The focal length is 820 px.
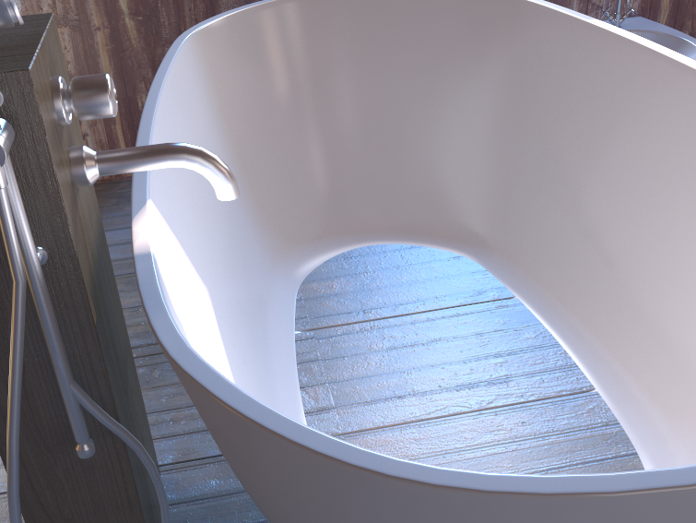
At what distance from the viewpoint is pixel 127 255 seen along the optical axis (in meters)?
2.45

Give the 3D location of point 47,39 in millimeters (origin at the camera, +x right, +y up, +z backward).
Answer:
(-409, 302, -1099)

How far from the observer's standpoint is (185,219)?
1.61m

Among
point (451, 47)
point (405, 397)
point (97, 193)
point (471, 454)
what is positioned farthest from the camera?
point (97, 193)

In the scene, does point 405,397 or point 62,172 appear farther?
point 405,397

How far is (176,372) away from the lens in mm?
986

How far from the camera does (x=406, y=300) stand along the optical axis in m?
2.19

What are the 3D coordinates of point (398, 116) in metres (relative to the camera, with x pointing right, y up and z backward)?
(0.15, 0.44, -2.48)

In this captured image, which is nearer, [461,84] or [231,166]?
[231,166]

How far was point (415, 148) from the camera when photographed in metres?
2.48

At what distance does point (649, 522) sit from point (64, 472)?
0.89 metres

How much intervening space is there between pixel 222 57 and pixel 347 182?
0.53 m

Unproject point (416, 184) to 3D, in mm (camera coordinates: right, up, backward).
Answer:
(206, 231, -2483)

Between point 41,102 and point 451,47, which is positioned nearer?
point 41,102

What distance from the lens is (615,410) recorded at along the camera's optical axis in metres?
1.80

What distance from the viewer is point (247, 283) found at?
80.3 inches

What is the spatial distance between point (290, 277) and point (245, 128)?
436mm

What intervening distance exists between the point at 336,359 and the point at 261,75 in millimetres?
877

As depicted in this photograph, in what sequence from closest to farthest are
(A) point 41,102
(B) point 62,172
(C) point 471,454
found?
(A) point 41,102 < (B) point 62,172 < (C) point 471,454

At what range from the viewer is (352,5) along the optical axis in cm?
243

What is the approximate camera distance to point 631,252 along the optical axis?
1.89m

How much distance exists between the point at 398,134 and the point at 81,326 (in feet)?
4.96

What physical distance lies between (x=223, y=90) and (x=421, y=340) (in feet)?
2.83
